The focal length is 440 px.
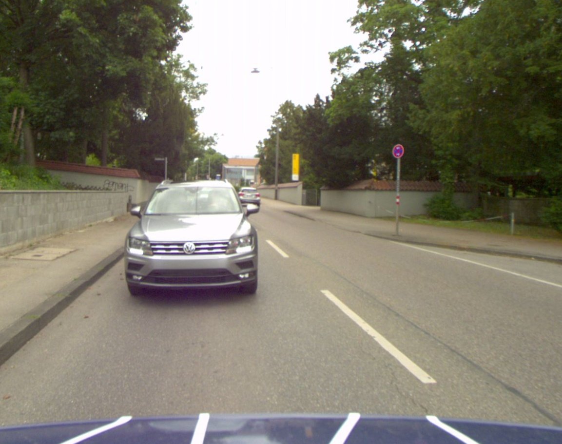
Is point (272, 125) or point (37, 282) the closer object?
point (37, 282)

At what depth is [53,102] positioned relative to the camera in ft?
54.6

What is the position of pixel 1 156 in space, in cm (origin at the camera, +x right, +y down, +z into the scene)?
(-851, -196, 1209)

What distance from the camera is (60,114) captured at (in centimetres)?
1677

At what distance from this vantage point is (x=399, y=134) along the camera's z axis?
86.3ft

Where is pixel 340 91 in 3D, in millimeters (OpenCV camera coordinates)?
(2893, -6967, 24128)

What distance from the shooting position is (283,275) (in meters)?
8.25

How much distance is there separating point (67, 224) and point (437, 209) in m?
18.3

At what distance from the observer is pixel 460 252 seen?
12951 millimetres

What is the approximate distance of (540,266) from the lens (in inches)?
448

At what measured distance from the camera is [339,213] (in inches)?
1107

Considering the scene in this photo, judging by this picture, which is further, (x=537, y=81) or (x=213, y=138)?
(x=213, y=138)

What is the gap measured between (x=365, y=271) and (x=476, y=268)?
2.77m

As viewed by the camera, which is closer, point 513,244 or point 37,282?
point 37,282

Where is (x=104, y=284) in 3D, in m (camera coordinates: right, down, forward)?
(-3.06, 1.08, 7.25)

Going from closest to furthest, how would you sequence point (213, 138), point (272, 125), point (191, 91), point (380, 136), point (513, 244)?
1. point (513, 244)
2. point (380, 136)
3. point (191, 91)
4. point (213, 138)
5. point (272, 125)

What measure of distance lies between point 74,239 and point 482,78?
13.3 meters

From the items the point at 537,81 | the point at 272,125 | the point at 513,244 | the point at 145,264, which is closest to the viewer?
the point at 145,264

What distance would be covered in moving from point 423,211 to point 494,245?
35.6 ft

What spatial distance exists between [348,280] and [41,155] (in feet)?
65.2

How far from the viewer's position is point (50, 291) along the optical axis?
603 cm

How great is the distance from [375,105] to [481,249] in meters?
13.2

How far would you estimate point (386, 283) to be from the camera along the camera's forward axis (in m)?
7.97
